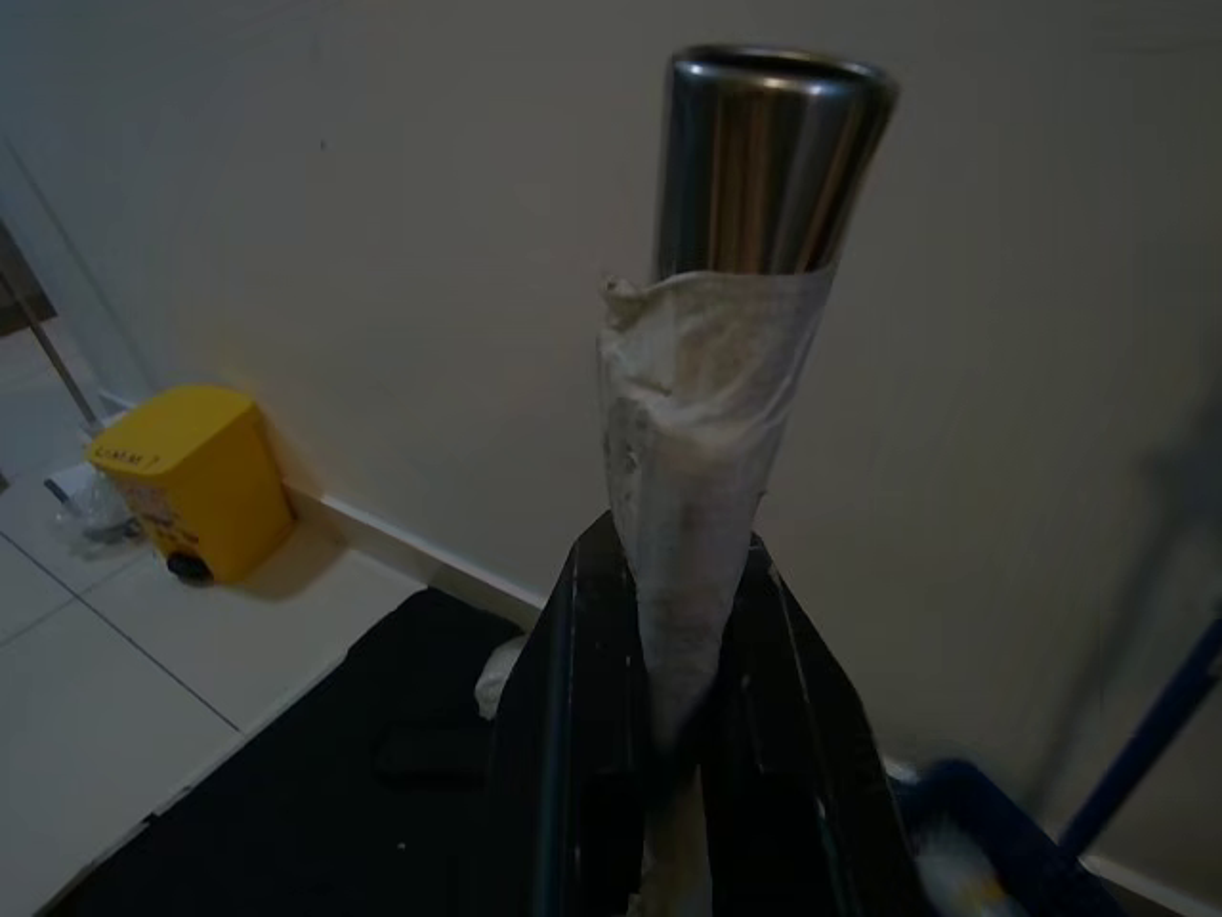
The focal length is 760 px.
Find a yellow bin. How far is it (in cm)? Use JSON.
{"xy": [188, 457], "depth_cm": 99.5}
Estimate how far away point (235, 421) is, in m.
1.055
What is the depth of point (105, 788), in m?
0.850
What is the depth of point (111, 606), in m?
1.061
